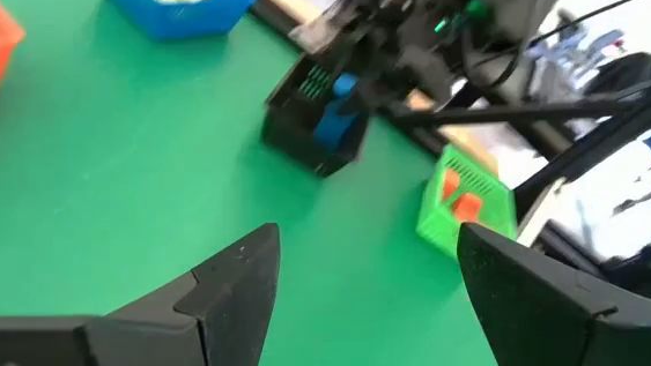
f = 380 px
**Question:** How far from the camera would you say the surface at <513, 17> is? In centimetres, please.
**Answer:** 29.5

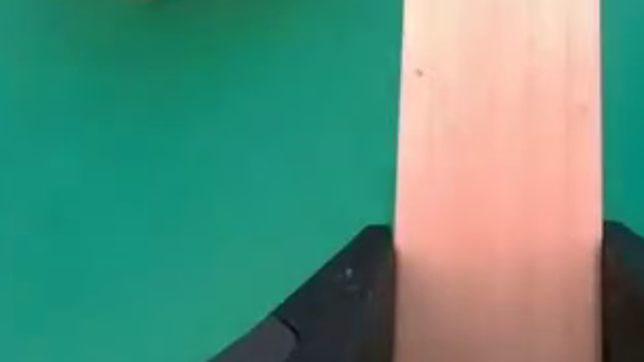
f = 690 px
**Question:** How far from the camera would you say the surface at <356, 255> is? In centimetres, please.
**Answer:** 9.3

